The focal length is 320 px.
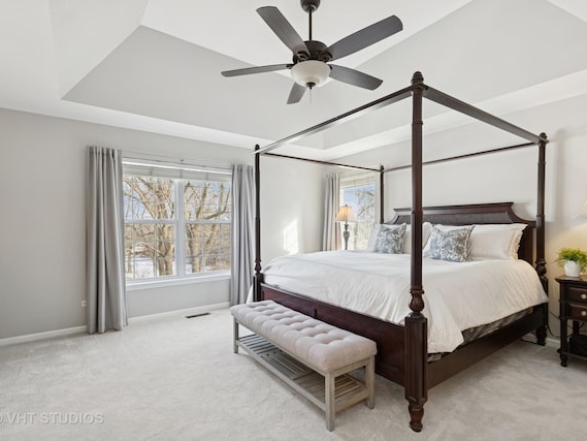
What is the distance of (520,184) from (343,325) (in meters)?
2.66

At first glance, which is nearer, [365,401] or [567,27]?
[365,401]

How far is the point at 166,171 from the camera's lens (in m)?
4.41

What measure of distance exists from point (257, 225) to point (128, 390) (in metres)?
1.93

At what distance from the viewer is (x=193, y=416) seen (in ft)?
6.92

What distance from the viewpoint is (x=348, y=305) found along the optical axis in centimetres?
256

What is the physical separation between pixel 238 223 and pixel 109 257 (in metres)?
1.76

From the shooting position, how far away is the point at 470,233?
3501 mm

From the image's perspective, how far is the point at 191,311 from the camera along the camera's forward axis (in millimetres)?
4547

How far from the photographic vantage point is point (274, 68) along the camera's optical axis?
2.41 m

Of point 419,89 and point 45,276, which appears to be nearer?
point 419,89

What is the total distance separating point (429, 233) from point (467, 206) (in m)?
0.55

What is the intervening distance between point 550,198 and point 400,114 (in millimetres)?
1858

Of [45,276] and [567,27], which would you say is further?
[45,276]

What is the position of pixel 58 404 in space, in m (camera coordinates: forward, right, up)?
(2.24, -1.66, -1.29)

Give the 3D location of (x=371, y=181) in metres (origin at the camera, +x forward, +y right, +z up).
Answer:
(5.37, 1.29, 0.65)

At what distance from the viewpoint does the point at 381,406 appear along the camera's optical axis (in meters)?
2.24

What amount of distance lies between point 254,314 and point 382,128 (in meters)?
3.00

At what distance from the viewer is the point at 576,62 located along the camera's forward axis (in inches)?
108

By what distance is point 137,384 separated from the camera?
8.28 ft

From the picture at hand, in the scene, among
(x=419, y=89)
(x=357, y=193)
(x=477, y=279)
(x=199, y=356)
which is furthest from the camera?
(x=357, y=193)

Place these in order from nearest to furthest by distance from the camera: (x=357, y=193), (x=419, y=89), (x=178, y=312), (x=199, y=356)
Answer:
(x=419, y=89), (x=199, y=356), (x=178, y=312), (x=357, y=193)

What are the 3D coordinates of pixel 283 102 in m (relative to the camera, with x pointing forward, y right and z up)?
(4.51, -0.15, 1.64)
